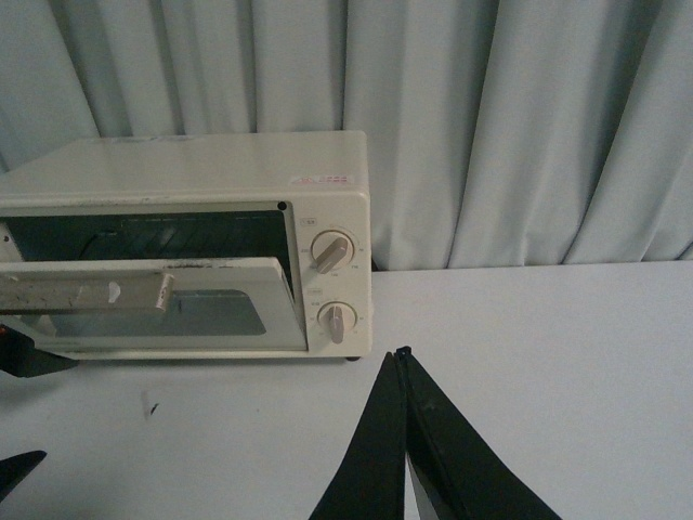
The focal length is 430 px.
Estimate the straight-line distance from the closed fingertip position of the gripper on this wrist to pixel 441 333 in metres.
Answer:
0.408

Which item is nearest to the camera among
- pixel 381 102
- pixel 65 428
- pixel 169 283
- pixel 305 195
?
pixel 169 283

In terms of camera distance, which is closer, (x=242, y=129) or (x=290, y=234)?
(x=290, y=234)

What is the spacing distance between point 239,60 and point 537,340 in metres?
0.452

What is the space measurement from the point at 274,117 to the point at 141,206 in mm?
212

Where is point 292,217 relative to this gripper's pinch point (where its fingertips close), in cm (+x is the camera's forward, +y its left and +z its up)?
(25.5, 5.2, 6.2)

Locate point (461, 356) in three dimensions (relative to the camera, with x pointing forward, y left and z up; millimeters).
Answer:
(459, -122, -98)

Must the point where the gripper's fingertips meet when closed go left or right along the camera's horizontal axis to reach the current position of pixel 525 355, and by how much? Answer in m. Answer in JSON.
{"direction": "right", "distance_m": 0.183}

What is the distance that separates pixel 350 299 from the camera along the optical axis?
383 mm

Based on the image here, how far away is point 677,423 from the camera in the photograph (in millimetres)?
380

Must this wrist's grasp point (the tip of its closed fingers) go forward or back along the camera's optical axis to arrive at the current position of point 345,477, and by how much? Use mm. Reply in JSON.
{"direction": "back", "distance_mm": 37}

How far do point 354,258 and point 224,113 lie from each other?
26.4 centimetres

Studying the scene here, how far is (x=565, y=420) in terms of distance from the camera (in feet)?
1.265

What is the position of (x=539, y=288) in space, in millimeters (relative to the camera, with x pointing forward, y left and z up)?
(561, -252, -31)

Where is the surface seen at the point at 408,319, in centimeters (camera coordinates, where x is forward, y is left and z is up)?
(51.5, -7.4, -6.4)

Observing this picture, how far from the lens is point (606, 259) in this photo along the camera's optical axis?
59.9 cm

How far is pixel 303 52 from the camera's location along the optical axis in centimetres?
46.3

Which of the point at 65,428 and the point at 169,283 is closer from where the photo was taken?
the point at 169,283

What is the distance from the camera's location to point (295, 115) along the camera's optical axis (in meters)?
0.501

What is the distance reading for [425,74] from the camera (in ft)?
1.545

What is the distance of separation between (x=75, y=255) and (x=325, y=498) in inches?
17.14

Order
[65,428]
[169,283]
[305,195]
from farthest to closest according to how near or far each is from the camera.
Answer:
[65,428], [305,195], [169,283]

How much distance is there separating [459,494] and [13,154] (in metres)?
0.650

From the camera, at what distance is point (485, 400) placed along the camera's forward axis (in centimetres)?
40.8

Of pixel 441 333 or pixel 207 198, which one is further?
pixel 441 333

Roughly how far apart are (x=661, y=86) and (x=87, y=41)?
0.625m

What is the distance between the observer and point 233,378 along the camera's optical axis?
436 mm
